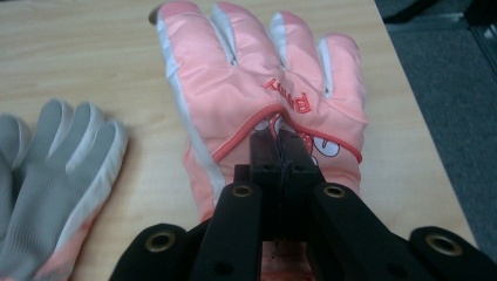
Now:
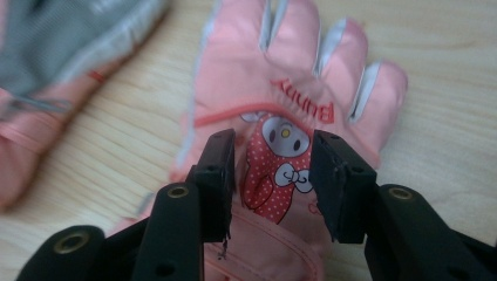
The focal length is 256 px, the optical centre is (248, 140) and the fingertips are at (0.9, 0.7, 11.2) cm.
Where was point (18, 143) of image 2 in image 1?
out of view
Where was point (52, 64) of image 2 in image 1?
[48, 237]
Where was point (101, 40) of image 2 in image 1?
[84, 194]
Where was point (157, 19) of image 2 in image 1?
[124, 153]
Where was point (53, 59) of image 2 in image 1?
[47, 232]
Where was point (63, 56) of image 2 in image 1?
[57, 225]
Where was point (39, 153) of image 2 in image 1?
out of view
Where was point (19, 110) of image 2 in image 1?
out of view
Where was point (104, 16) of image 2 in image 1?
[80, 172]
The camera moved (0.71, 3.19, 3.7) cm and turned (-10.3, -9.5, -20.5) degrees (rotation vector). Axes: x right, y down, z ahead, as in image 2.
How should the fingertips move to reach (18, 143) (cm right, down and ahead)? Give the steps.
Same point in image 1: out of view, so can't triangulate
Estimated depth: about 14.0 cm
Right of the camera = (x - centre x) * depth / focal length = (18 - 248) * 14.0 / 256 = -12.6 cm
Down from the camera = (y - centre y) * depth / focal length = (143 - 140) * 14.0 / 256 = 0.2 cm
Offset = (right, down, depth) - fingertips = (-12.6, 0.2, 14.0) - (0.9, 0.7, 11.2) = (-13.5, -0.5, 2.8) cm
Between the fingers? no
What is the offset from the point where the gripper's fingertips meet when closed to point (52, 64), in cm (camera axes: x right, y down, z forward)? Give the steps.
Same point in image 1: (48, 237)
Lens distortion: small
With the camera's turn undone = (48, 237) rotated by (10.3, 9.5, 20.5) degrees = (102, 123)
Shift in y = 123 - 64 = 59 px
Pixels from centre = 123 - 140 = -17 px
Depth = (focal length * move down - pixels from centre * move ahead) / shift = (256 * 3.19 - (-17) * 3.7) / 59 = (816.64 - (-62.9)) / 59 = 879.54 / 59 = 14.9 cm
Right of the camera = (x - centre x) * depth / focal length = (52 - 248) * 14.9 / 256 = -11.4 cm
Down from the camera = (y - centre y) * depth / focal length = (64 - 140) * 14.9 / 256 = -4.4 cm
Offset = (right, down, depth) - fingertips = (-11.4, -4.4, 14.9) - (0.9, 0.7, 11.2) = (-12.3, -5.1, 3.7) cm
Between the fingers? no
